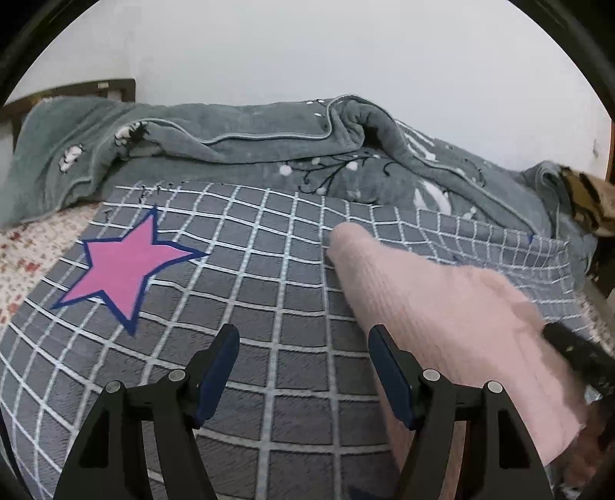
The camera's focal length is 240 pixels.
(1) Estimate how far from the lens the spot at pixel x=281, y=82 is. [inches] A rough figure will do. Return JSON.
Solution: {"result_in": 24}
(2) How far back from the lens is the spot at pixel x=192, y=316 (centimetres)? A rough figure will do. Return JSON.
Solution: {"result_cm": 18}
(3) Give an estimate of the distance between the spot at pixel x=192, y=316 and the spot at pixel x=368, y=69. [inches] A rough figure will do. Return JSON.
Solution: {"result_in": 32}
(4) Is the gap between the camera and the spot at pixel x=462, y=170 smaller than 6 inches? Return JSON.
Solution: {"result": false}
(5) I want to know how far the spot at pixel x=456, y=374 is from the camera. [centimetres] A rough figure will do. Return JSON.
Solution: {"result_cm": 10}
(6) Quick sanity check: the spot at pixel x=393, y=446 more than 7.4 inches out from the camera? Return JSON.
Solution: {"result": false}
